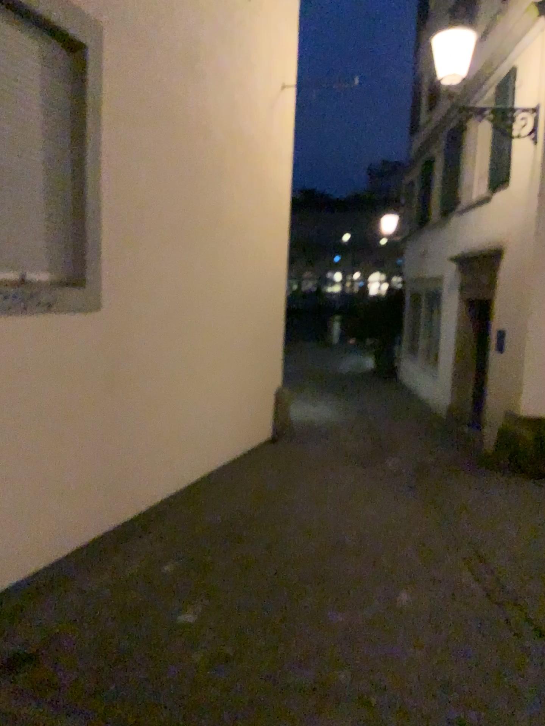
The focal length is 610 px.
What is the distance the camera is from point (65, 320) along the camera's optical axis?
10.6ft

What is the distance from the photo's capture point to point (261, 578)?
11.3 feet

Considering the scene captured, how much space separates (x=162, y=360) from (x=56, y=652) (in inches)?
87.8

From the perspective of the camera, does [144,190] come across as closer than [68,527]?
No

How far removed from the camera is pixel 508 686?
2.53 m

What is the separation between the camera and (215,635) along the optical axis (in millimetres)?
2764

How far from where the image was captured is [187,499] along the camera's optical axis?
4.83 metres

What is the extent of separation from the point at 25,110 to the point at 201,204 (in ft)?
6.89

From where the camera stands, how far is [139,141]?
3.87 m

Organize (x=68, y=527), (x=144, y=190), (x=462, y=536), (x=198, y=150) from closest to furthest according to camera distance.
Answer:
1. (x=68, y=527)
2. (x=144, y=190)
3. (x=462, y=536)
4. (x=198, y=150)

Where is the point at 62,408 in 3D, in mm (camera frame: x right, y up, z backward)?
(-1116, -285, -3252)

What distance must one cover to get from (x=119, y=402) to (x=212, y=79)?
9.33ft

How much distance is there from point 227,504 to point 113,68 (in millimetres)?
3173

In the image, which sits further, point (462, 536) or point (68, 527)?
point (462, 536)

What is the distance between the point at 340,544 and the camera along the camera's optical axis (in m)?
4.14

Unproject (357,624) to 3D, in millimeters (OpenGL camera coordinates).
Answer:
(422, -1316, -2977)

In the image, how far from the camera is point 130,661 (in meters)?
2.51

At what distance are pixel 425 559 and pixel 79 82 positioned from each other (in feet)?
11.6

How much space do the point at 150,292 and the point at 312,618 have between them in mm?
2332

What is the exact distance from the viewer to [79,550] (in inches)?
142

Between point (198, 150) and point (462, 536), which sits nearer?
point (462, 536)

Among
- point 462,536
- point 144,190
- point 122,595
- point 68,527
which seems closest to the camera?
point 122,595

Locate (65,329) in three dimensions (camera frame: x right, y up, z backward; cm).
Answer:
(-110, 14, -323)
